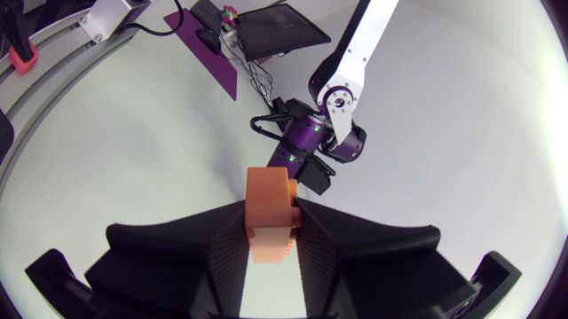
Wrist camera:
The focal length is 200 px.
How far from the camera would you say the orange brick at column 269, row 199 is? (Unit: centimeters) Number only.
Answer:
11.5
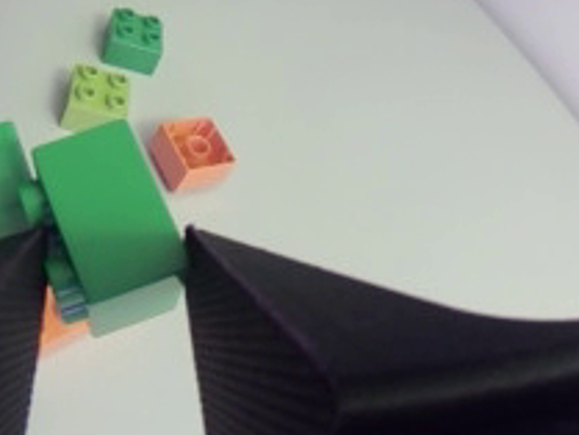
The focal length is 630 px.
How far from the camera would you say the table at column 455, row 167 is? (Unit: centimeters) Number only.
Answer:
46.6
